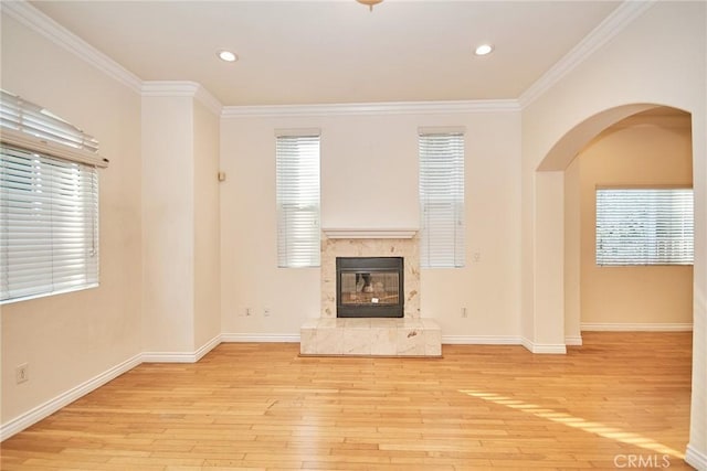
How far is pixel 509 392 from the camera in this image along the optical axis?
2895 mm

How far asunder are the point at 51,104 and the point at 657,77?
13.5 ft

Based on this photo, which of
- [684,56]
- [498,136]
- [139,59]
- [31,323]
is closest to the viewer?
[684,56]

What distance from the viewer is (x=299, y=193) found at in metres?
4.30

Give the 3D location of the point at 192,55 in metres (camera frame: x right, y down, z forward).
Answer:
(-1.40, -1.56, 3.00)

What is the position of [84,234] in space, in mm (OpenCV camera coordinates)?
(-2233, -9, 2865)

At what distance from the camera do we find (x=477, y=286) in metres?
4.18

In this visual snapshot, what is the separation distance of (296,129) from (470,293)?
2915mm

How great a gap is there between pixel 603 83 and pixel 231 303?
4.30 meters

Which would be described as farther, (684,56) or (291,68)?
(291,68)

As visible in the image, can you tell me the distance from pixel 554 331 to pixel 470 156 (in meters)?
2.22

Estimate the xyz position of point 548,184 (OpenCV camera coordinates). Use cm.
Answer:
(216, -56, 382)

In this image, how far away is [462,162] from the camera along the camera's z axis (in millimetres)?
4207

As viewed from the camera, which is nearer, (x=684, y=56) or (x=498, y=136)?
(x=684, y=56)

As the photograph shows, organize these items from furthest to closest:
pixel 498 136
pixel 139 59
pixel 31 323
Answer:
pixel 498 136, pixel 139 59, pixel 31 323

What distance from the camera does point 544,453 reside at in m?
2.08

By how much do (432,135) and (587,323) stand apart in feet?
10.9

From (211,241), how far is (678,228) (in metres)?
6.16

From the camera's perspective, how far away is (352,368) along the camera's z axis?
11.2 feet

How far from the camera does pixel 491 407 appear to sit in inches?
104

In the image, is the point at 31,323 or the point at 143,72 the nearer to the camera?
the point at 31,323

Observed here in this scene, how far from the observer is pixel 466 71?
331 cm

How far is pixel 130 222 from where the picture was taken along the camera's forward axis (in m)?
3.40
